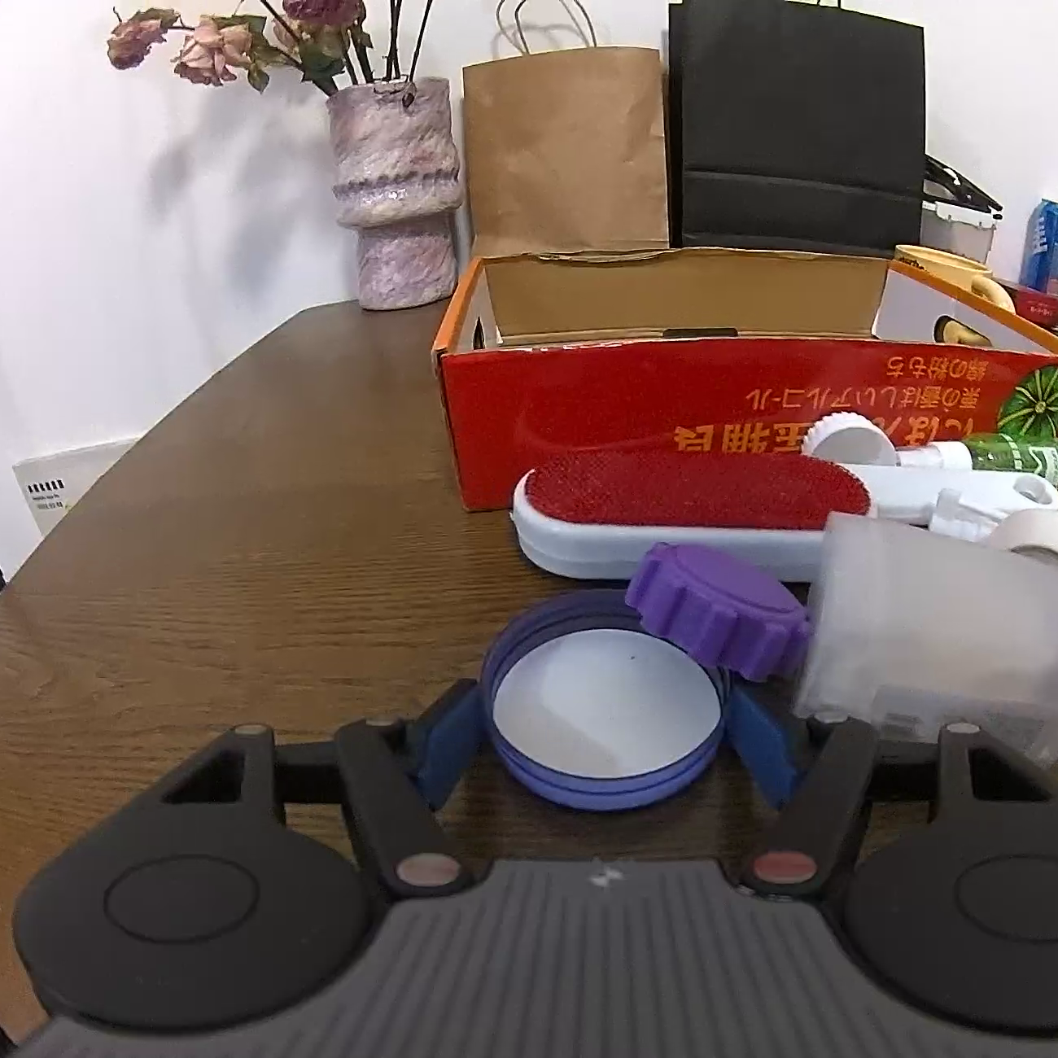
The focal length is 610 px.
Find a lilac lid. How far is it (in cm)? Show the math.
Position in the image: (695, 596)
Endpoints: (637, 569), (805, 653)
Size in pixels = sqrt((805 - 637)**2 + (653 - 569)**2) = 188 px
True size ~ 5.0 cm
Distance from the camera = focal length * true size / size in pixels = 610 * 5.0 / 188 = 16.2 cm
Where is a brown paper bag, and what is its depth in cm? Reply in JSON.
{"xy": [564, 133], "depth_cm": 50.6}
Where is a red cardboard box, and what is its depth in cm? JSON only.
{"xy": [691, 351], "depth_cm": 22.5}
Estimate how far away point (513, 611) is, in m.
0.207
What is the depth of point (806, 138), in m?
0.468
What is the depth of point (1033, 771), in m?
0.073
